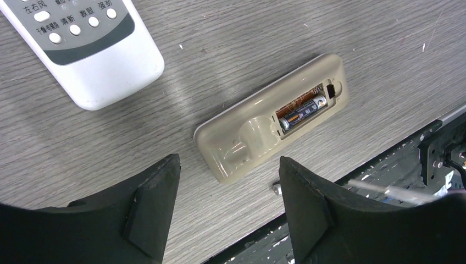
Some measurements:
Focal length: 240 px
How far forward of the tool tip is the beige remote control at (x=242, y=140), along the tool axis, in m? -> 0.020 metres
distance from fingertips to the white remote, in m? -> 0.099 metres
